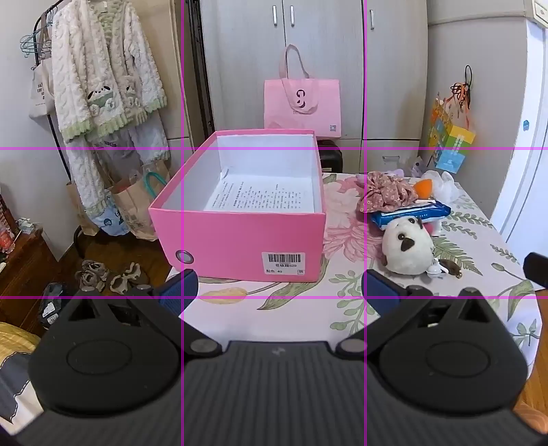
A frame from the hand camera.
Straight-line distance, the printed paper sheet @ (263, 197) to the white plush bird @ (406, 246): 28.5 centimeters.
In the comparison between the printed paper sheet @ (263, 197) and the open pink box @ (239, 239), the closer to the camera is the open pink box.
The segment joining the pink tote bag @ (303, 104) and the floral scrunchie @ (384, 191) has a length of 72.8 centimeters.
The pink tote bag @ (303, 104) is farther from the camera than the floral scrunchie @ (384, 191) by 60.2 centimeters.
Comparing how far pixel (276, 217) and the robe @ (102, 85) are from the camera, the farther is the robe @ (102, 85).
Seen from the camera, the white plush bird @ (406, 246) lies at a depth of 27.2 centimeters.
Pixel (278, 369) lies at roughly 5.0 centimeters from the camera.
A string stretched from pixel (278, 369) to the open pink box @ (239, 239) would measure 23.6 centimeters.
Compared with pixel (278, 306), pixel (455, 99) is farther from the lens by 45.5 centimeters.
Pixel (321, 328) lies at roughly 26.2 centimeters from the camera.
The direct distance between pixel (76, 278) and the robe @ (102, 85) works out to 101.4 centimeters.
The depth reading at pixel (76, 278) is 105.9 centimeters.
